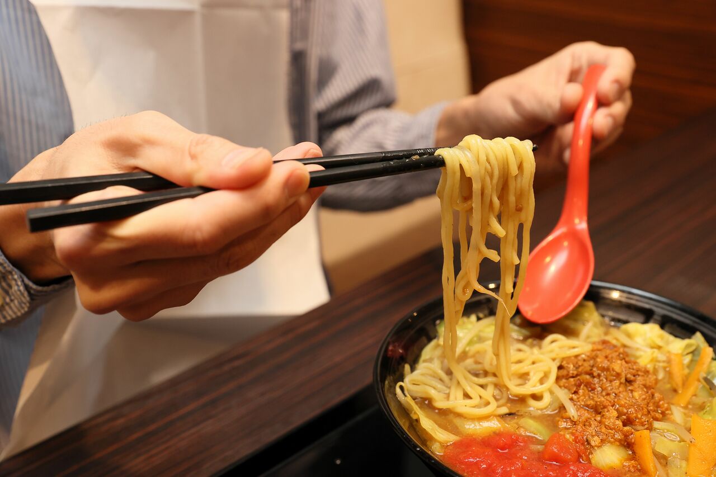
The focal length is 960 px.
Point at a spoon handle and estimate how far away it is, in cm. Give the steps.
Location: (580, 152)
Edge pixels: (572, 222), (592, 66)
Size in the image = sqrt((592 - 572)^2 + (222 - 66)^2) = 157 px
True size: about 10.0 cm
Depth = focal length * true size / size in the image = 960 * 10.0 / 157 = 61.1 cm
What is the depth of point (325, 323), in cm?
59.1
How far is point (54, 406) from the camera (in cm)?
64.9
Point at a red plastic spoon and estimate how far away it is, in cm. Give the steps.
Location: (571, 230)
Edge pixels: (547, 322), (599, 64)
Size in the image = sqrt((599 - 547)^2 + (322 - 64)^2) = 263 px
True size: about 15.9 cm
Depth = focal length * true size / size in the image = 960 * 15.9 / 263 = 58.0 cm
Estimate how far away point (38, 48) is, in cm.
61.8
